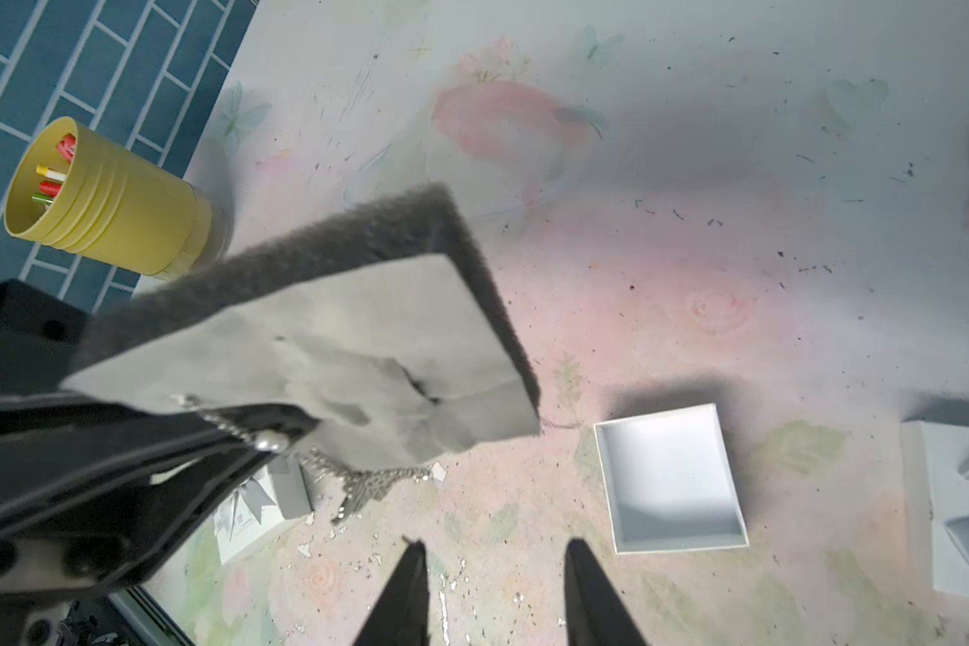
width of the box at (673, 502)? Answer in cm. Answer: It measures about 7.7 cm.
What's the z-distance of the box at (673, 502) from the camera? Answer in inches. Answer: Looks like 11.0 in.
